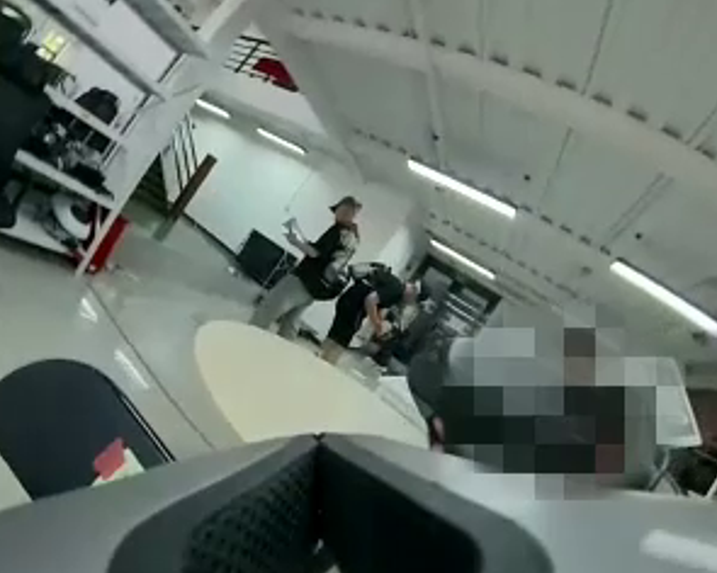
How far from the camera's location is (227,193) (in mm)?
5904

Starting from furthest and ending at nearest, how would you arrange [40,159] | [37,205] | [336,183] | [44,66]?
1. [336,183]
2. [37,205]
3. [40,159]
4. [44,66]

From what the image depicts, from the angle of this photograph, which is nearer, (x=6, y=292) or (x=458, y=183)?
(x=6, y=292)

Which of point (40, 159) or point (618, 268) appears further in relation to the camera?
point (618, 268)

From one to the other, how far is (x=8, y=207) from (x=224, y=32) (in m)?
2.25

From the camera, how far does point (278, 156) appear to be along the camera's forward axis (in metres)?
5.86

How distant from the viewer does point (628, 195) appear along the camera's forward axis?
8.484 ft

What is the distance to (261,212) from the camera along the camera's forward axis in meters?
5.75

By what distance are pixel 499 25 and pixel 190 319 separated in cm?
324.6

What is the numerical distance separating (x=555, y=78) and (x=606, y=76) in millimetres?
344

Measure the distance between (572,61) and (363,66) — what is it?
2.00m

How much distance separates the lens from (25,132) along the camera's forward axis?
4.300 ft

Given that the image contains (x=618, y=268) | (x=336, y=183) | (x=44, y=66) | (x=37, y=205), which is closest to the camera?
(x=44, y=66)

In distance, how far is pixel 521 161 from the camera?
314.9 centimetres

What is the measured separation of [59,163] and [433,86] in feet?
9.11

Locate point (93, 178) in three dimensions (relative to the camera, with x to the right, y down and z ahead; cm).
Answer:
(-180.0, -73.2, 206.5)

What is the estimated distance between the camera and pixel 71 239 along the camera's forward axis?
6.726ft

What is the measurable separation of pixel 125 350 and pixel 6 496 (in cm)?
125.4

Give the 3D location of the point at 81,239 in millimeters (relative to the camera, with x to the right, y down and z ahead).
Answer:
(-1930, -315, 2135)

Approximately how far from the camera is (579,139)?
2.41 metres

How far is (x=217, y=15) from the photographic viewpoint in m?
2.46

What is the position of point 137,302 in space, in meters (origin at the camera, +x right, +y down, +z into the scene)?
(-1.718, 0.142, 2.563)

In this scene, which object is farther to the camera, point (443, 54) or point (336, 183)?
point (336, 183)
